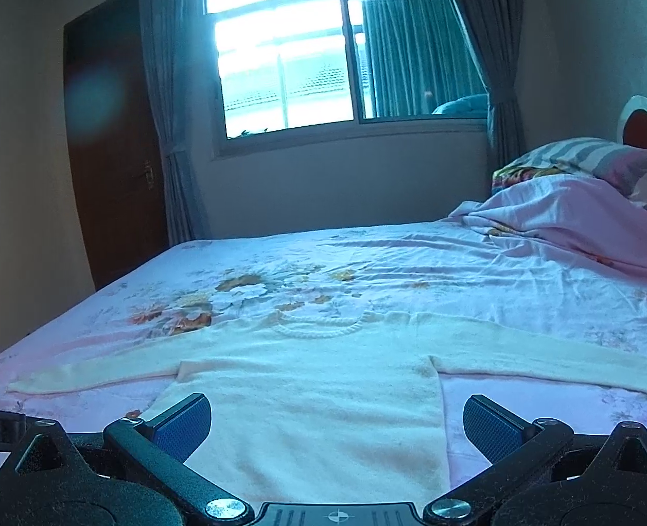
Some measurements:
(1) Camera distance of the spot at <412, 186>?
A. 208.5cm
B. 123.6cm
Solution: A
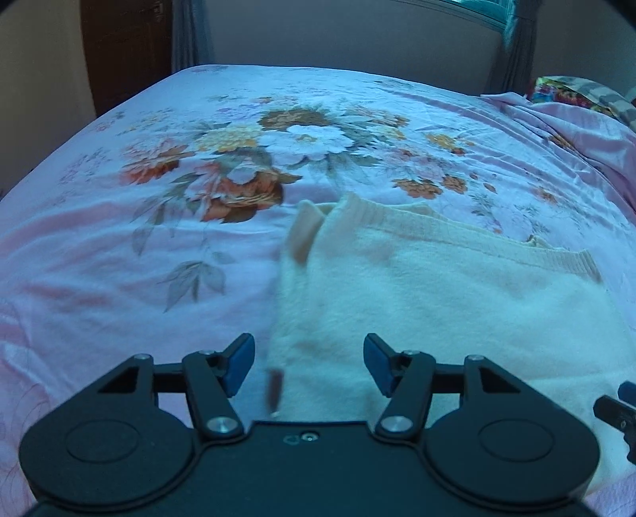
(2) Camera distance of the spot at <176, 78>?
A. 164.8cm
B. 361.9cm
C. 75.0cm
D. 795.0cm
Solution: C
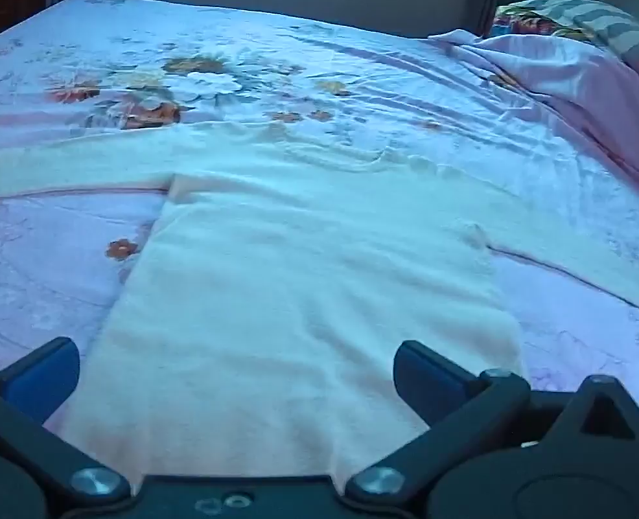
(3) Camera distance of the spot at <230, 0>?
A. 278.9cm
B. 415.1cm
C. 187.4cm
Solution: C
